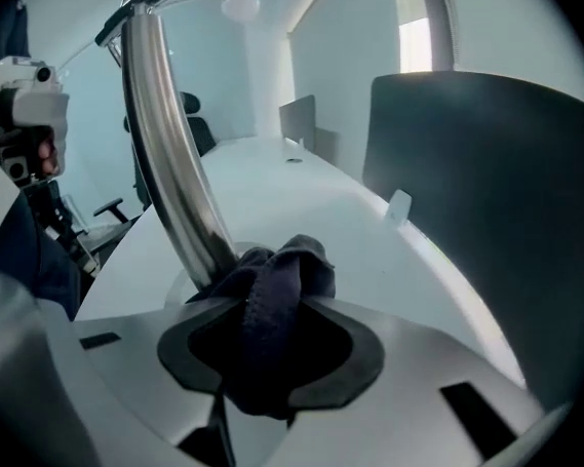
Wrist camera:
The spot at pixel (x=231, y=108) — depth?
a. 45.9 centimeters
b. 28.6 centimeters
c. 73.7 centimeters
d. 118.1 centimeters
d.
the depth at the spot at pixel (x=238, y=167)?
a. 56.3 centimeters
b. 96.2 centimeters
a.
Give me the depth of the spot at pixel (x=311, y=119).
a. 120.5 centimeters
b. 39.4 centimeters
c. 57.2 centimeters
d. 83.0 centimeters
c.
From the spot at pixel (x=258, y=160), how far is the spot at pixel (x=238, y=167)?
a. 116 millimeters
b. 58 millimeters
a.
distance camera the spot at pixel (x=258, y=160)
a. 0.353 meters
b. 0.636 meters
b.
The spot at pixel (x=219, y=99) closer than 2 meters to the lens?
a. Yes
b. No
a.
